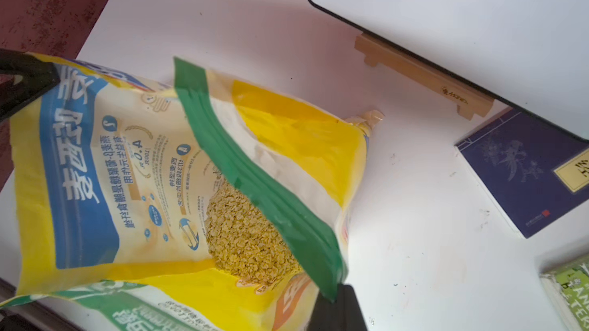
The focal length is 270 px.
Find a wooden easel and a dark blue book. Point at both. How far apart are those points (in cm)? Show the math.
Wooden easel: at (475, 103), depth ~ 32.5 cm
Dark blue book: at (539, 171), depth ~ 33.5 cm
Gap in the image plane ~ 11.5 cm
Depth gap = 33.5 - 32.5 = 1.0 cm
Total distance = sqrt(gap in the image plane**2 + depth gap**2) = sqrt(11.5**2 + 1.0**2) = 11.5 cm
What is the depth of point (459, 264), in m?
0.333
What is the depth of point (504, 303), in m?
0.316
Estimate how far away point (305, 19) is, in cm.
46.0
